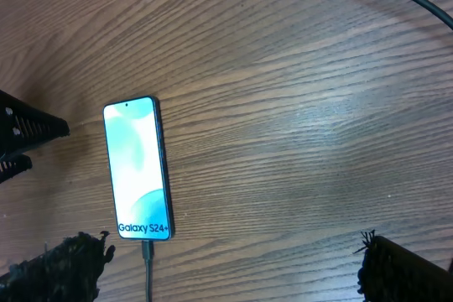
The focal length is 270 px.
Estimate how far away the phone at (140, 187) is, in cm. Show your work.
Physical size ≈ 15.6 cm
Endpoints: (129, 99), (147, 239)
Apparent size = √((147 - 129)² + (239 - 99)²) = 141 px
Distance = focal length · physical size / apparent size = 270 · 15.6 / 141 = 29.9 cm
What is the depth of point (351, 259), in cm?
23.6
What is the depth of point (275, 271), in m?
0.261
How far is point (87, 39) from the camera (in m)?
0.326
